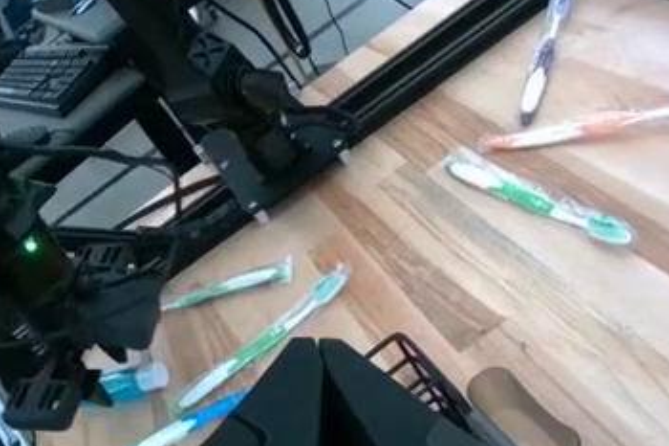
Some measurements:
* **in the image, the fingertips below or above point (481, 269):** below
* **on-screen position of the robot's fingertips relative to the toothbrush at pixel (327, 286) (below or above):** below
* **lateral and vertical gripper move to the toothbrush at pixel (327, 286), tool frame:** 4.7 centimeters right, then 15.4 centimeters down
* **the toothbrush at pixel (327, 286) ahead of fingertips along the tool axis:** 39.3 centimeters
